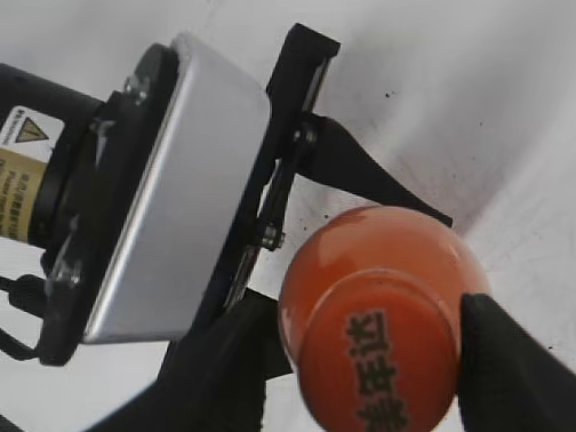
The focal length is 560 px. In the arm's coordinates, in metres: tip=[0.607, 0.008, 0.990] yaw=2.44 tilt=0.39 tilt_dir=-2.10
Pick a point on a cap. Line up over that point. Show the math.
Cap: at (377, 361)
Going straight down, the gripper lands at: (362, 342)
Offset right in the image ~ 0.004 m
Offset up in the image ~ 0.002 m
Image right, in the arm's axes = (cos(yaw), sin(yaw)) = (cos(2.44), sin(2.44)) = (-0.764, 0.645)
Image up, in the arm's axes = (-sin(yaw), cos(yaw)) = (-0.645, -0.764)
Move = offset right * image right + offset up * image up = 0.004 * (-0.764, 0.645) + 0.002 * (-0.645, -0.764) = (-0.004, 0.001) m
New position = tip + move = (0.607, 0.008) + (-0.004, 0.001) = (0.603, 0.009) m
Length of the move = sqrt((-0.004)**2 + 0.001**2) = 0.004 m
Lined up already (within 0.02 m)? 0.004 < 0.02, so yes
